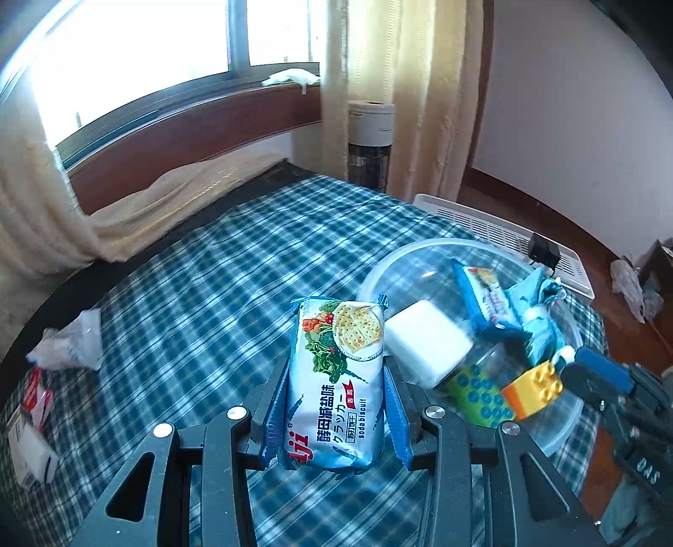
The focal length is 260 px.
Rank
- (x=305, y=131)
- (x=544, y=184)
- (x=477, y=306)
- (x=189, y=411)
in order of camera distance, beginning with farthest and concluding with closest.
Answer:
(x=544, y=184), (x=305, y=131), (x=477, y=306), (x=189, y=411)

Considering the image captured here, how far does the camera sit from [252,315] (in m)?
0.230

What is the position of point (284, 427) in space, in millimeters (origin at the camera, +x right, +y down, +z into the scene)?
(-22, 53, 94)

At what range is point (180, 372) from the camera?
0.190 metres

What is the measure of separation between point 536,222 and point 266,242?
8.333ft

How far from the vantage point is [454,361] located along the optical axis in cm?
16.7

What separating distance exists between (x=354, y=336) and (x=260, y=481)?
0.411ft

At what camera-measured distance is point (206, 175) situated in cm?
37.0

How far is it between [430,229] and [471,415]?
9.39 inches

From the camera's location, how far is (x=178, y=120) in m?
0.299

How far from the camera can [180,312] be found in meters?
0.232

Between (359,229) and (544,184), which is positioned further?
(544,184)

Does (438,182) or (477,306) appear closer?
(477,306)

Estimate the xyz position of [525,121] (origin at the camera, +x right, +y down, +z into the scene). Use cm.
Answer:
(163.0, -151.4, 141.9)

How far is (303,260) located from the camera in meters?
0.278

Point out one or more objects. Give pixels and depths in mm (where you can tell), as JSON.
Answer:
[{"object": "blue-and-white soda biscuit packet", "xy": [336, 336], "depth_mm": 117}, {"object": "white plastic bag", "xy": [70, 346]}, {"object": "clear plastic bowl", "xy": [403, 252]}, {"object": "white box", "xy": [30, 454]}, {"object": "red packet", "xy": [38, 393]}]

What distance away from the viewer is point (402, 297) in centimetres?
24.5

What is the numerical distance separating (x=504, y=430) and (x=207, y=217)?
1.349 feet
